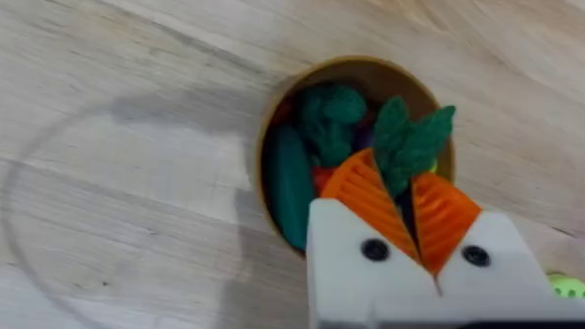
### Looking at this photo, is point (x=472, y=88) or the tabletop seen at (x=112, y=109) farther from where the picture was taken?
point (x=472, y=88)

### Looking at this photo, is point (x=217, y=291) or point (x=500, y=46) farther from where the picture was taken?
point (x=500, y=46)

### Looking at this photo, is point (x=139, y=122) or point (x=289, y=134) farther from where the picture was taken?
point (x=139, y=122)

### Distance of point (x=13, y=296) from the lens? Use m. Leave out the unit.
0.270

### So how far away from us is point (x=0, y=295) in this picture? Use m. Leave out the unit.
0.269

